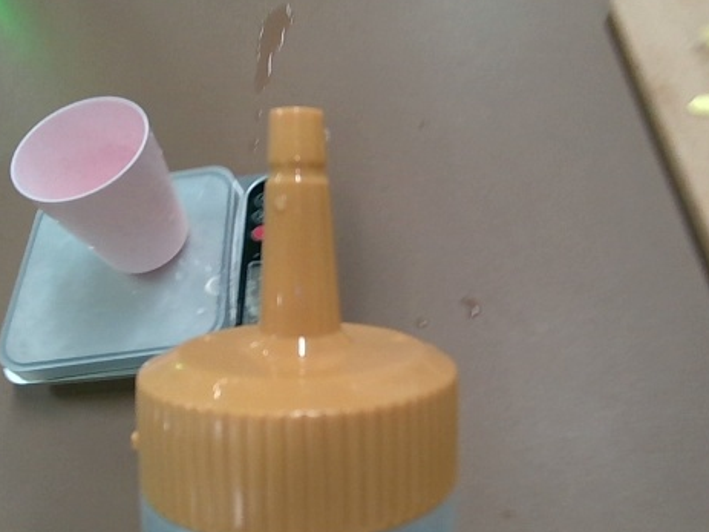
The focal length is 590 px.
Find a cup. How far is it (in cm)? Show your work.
Position in the image: (89, 163)
Opposite edges: (71, 232), (152, 131)
Span in the image = √((152 - 71)² + (232 - 131)²) = 129 px
Physical span ≈ 6.9 cm
Depth = focal length · physical span / span in the image = 590 · 6.9 / 129 = 31.6 cm
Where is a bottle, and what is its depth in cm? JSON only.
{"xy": [296, 434], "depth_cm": 7.7}
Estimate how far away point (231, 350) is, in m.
0.096
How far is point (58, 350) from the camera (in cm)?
35.3
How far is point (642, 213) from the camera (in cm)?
38.1
